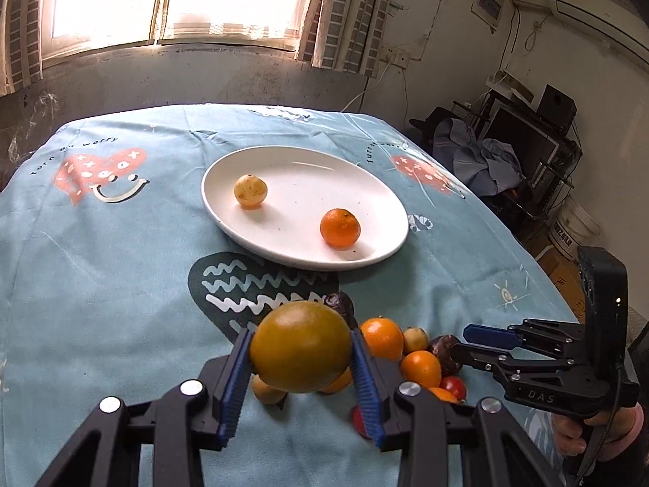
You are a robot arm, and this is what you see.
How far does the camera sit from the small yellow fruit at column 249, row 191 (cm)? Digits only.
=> 30.4
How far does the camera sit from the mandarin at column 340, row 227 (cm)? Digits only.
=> 28.7
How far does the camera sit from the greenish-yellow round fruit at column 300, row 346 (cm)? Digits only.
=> 9.6
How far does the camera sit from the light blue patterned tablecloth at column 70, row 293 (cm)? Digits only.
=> 19.1
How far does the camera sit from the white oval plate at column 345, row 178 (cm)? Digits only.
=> 41.0
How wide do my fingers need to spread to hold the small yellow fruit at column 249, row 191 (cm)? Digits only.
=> 3.9
